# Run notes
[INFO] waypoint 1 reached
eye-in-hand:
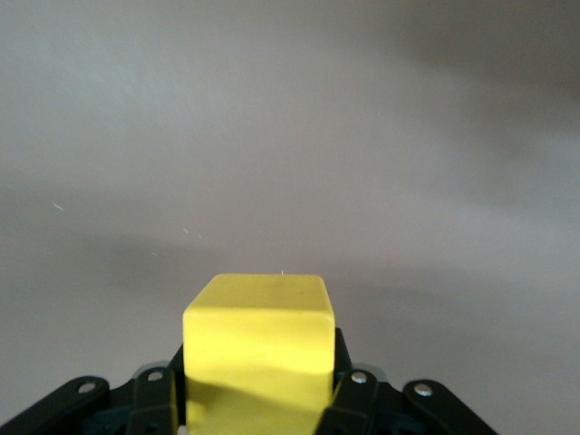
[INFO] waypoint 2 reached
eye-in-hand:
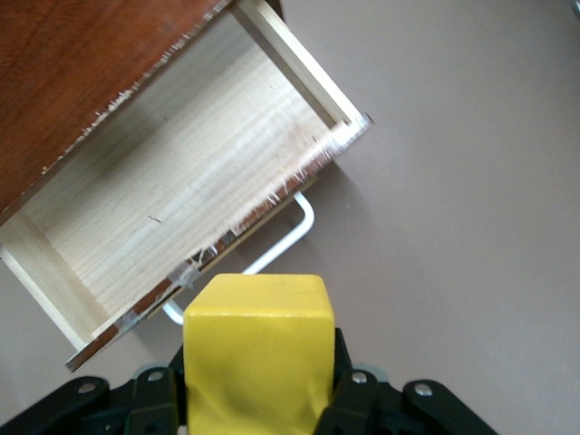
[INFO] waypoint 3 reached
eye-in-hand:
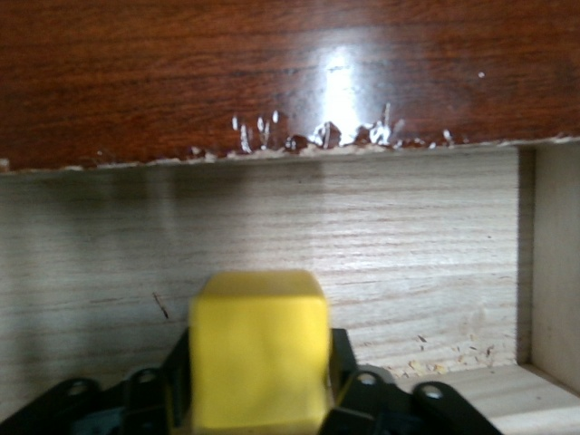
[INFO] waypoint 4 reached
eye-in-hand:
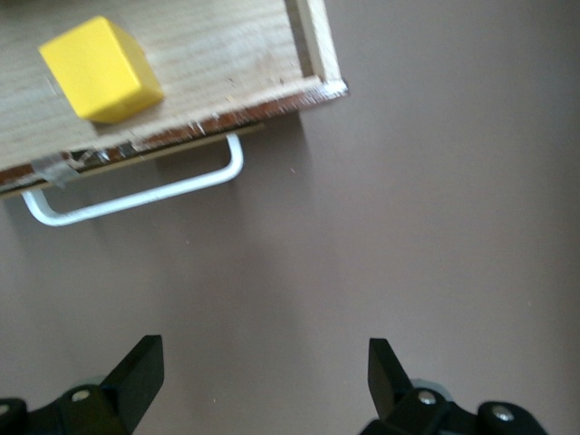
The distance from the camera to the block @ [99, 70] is 0.228 m.
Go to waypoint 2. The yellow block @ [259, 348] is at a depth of 0.119 m.
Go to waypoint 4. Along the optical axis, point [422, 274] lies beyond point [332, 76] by 0.204 m.
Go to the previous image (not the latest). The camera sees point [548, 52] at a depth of 0.094 m.
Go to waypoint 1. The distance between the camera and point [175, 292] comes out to 0.308 m.
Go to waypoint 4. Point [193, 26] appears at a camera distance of 0.269 m.
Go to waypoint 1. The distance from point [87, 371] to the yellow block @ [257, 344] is 0.287 m.
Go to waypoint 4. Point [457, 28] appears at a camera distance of 0.389 m.
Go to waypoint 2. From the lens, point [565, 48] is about 0.432 m away.
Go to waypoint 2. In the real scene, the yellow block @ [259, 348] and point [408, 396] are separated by 0.049 m, point to point.
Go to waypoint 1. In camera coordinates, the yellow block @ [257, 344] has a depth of 0.113 m.
